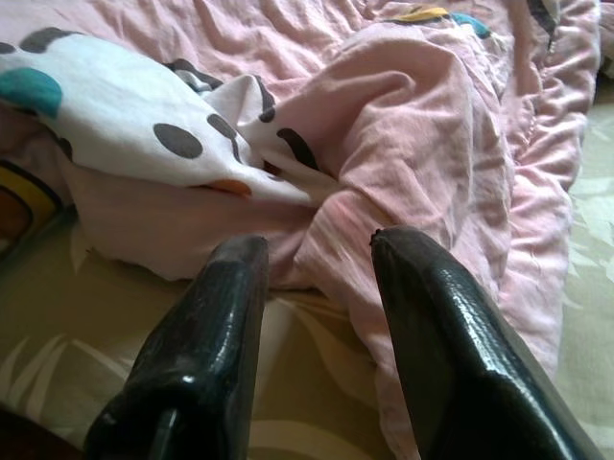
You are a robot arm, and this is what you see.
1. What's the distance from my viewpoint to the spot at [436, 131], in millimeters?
It's about 161 millimeters away.
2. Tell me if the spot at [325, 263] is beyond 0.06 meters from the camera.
yes
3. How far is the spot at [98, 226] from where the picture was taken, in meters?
That's 0.193 meters.
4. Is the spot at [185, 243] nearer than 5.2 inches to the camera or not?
no
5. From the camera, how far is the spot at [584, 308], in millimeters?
220 millimeters, roughly.
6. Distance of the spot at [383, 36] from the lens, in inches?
7.7 inches, roughly.
